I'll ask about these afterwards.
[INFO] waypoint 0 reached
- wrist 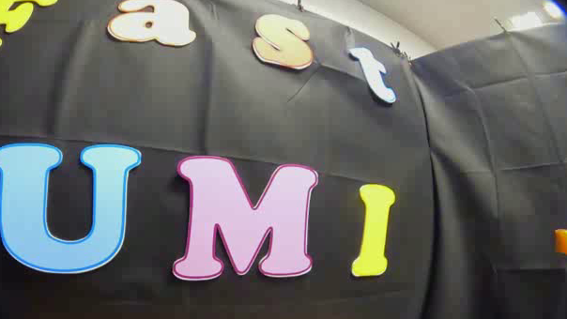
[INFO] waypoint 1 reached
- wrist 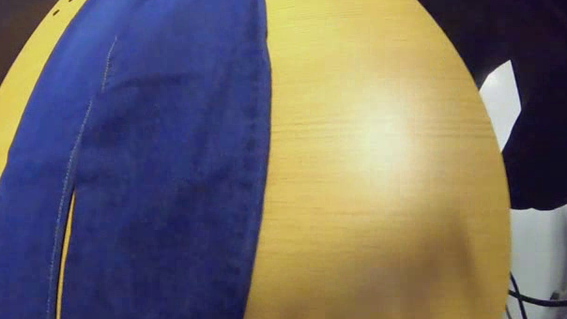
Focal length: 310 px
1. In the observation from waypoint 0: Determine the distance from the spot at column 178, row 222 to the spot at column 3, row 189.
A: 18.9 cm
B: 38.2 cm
B
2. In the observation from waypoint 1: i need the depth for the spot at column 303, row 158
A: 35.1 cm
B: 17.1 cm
B
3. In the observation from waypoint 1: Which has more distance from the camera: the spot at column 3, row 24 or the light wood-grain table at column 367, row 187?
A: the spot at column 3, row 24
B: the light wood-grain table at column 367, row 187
A
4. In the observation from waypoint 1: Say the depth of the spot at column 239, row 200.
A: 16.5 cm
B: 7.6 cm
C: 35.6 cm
A
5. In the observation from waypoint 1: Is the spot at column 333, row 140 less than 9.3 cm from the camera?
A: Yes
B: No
B
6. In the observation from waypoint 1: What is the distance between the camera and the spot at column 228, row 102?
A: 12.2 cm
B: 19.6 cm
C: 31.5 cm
B
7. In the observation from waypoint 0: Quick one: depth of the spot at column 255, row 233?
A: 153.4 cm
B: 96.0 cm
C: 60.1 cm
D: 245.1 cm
C
